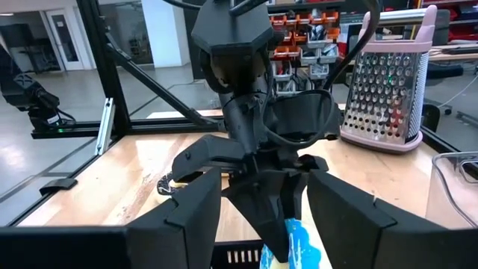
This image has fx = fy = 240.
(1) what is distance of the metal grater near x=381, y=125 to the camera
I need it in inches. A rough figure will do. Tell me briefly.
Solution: Around 18 in.
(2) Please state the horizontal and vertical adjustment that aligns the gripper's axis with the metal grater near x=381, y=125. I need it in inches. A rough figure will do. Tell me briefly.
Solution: It's 10 in right and 4 in down.
